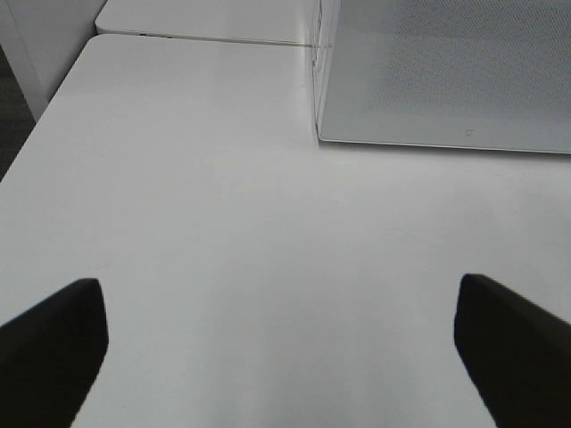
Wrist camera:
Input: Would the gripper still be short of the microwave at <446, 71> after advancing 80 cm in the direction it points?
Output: No.
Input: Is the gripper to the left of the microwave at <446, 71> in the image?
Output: Yes.
